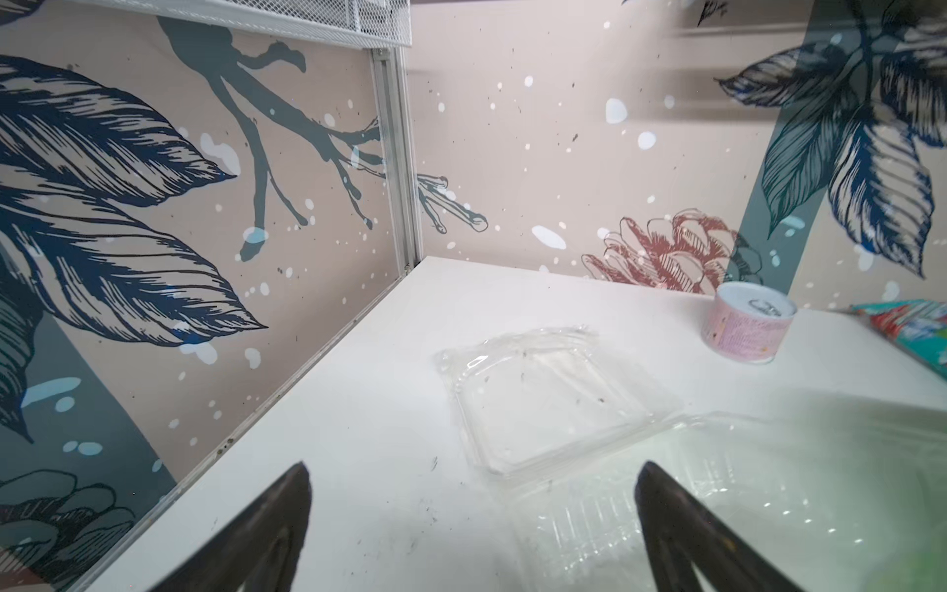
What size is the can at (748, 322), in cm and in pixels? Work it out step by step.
Actual size ~ 9.2 cm
Endpoints: (735, 359), (762, 285)
Apparent size = sqrt((762 - 735)**2 + (359 - 285)**2) = 79 px
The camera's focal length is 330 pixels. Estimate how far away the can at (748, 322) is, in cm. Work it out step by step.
Depth = focal length * actual size / apparent size = 330 * 9.2 / 79 = 38.4 cm
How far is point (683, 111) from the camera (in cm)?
46.4
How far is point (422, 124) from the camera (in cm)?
57.7
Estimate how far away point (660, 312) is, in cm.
47.8
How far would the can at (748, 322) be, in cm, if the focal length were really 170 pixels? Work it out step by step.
Depth = focal length * actual size / apparent size = 170 * 9.2 / 79 = 19.8 cm
